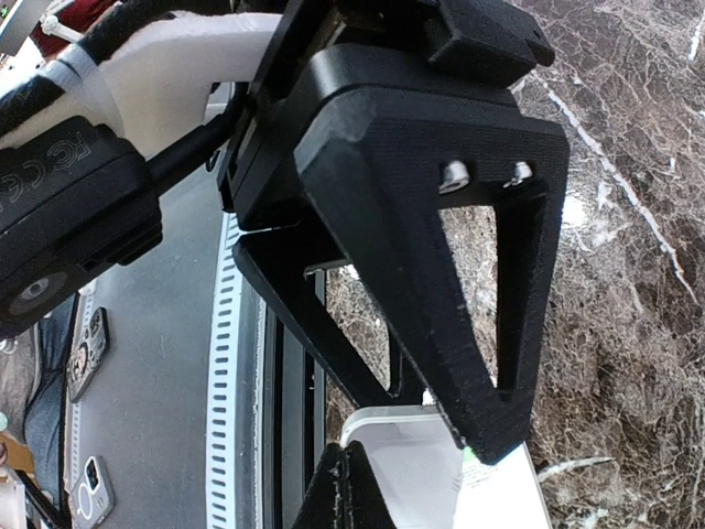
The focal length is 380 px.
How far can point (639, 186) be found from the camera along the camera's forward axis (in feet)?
0.584

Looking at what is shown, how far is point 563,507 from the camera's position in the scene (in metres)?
0.150

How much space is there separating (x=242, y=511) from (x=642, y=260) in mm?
331

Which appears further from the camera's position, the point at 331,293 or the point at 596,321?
the point at 331,293

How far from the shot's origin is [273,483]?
0.248 m

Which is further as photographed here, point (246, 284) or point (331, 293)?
point (246, 284)

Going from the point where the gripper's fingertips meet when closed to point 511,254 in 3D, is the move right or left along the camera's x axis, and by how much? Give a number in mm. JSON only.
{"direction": "right", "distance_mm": 40}

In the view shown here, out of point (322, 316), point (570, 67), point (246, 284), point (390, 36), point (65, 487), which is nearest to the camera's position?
point (390, 36)

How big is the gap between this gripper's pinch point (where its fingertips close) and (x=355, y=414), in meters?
0.013

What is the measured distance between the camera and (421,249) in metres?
0.060

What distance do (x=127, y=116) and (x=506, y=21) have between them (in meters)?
0.082

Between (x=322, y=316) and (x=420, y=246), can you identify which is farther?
(x=322, y=316)

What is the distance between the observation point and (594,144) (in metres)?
0.201

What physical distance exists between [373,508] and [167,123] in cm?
9.4

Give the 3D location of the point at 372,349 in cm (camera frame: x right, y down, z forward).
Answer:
(2.0, 5.6, 24.5)

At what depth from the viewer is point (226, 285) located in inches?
13.35

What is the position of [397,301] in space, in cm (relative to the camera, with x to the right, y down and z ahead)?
(1.0, 0.6, 6.6)

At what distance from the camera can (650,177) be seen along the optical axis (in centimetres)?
17.5

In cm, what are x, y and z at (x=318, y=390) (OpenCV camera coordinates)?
(-1.7, 8.9, 25.7)

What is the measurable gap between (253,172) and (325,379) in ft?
0.655

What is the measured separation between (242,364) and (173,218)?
236 millimetres

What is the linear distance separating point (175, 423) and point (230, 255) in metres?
0.176

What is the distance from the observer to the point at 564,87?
222 millimetres

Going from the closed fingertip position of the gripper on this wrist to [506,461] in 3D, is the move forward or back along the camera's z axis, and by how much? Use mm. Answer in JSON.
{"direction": "forward", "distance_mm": 70}

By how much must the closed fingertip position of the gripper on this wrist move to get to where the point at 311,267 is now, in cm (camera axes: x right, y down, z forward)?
(-0.9, -5.1, 1.5)

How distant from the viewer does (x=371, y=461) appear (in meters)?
0.095

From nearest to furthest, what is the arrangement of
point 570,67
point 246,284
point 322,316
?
point 322,316 < point 570,67 < point 246,284
